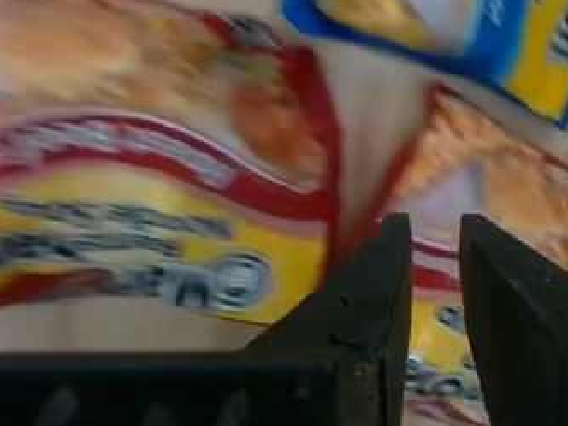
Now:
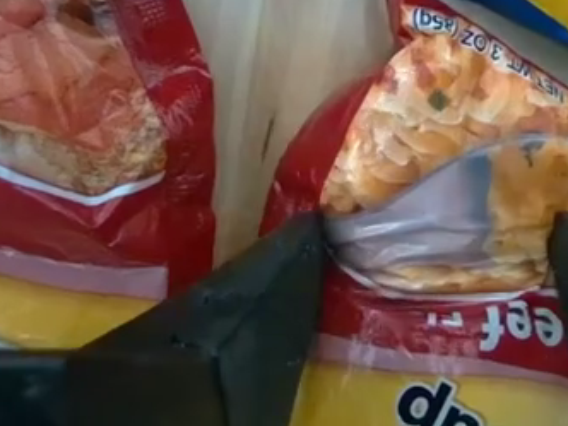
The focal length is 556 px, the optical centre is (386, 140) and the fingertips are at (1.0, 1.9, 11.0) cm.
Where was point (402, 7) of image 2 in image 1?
[436, 94]
